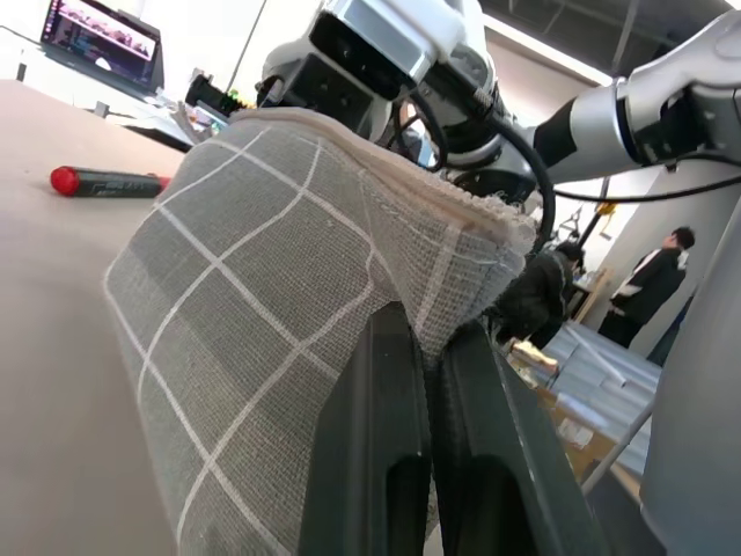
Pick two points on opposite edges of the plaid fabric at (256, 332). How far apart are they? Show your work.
Actual size ≈ 10.3 cm
Edges: (153, 462), (398, 157)
Size in pixels = √((398 - 153)² + (462 - 157)²) = 391 px
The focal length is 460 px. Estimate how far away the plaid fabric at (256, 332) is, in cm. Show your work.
Depth = focal length × actual size / size in pixels = 460 × 10.3 / 391 = 12.1 cm
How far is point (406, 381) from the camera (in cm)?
6.6
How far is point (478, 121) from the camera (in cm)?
18.9
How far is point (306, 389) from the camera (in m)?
0.101
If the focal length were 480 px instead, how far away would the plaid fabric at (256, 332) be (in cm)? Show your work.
Depth = focal length × actual size / size in pixels = 480 × 10.3 / 391 = 12.6 cm
